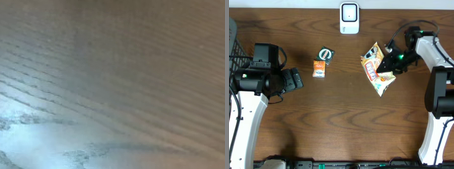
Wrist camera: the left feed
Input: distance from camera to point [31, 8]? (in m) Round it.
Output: 0.26 meters
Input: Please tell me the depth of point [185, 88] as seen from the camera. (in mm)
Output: 295 millimeters
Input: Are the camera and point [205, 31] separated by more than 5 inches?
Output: Yes
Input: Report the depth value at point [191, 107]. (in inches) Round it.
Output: 12 inches
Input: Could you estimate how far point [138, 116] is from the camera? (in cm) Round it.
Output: 29 centimeters
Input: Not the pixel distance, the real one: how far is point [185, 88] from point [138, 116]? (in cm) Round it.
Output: 5 centimeters
